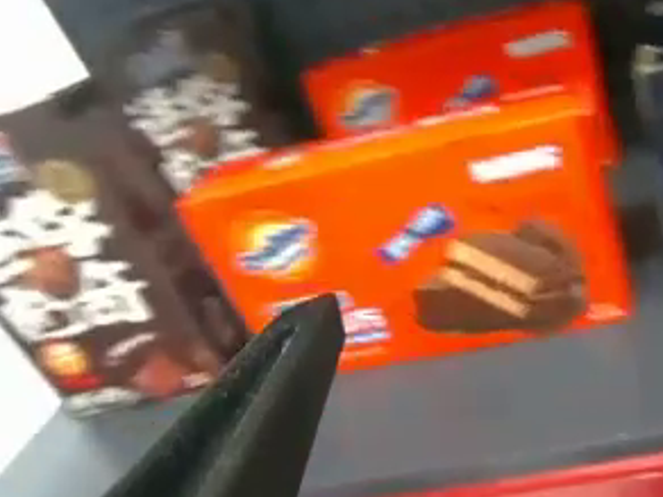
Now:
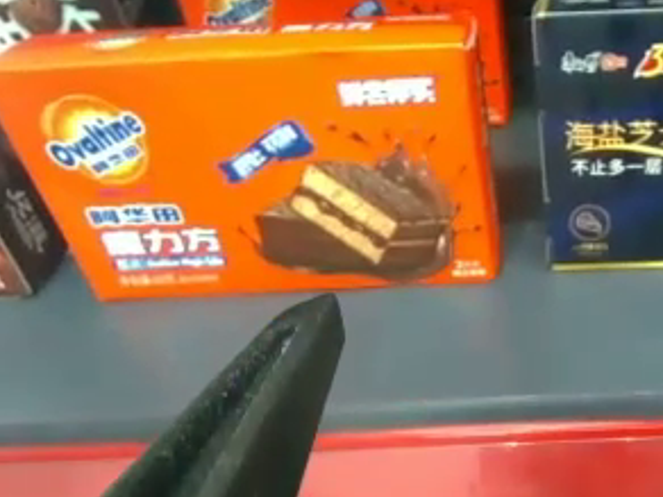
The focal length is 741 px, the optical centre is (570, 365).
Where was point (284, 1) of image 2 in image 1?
[406, 93]
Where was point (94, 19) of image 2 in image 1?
[252, 138]
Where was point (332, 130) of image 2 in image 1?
[471, 206]
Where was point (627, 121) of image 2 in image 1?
out of view
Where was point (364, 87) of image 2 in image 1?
[495, 163]
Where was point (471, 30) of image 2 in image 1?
[584, 97]
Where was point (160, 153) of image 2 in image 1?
[327, 249]
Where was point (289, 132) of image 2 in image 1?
[434, 214]
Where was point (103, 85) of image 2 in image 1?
[278, 199]
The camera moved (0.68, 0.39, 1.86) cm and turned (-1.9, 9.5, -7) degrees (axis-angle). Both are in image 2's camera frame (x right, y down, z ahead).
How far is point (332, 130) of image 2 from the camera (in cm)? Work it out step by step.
Same point in image 1: (471, 206)
Lens distortion: small
Corrected for the turn = (471, 206) rotated by (1.9, -9.5, 7) degrees = (364, 155)
Disparity in x = 364 - 332 = 32 px
Pixels from centre = 364 - 570 = -206 px
Depth = (focal length * move right - pixels from centre * move ahead) / disparity = (741 * 0.68 - (-206) * 1.86) / 32 = (503.88 - (-383.16)) / 32 = 887.04 / 32 = 27.7 cm
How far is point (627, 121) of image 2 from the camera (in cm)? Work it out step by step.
Same point in image 1: out of view, so can't triangulate
Estimated depth ~ 28.0 cm
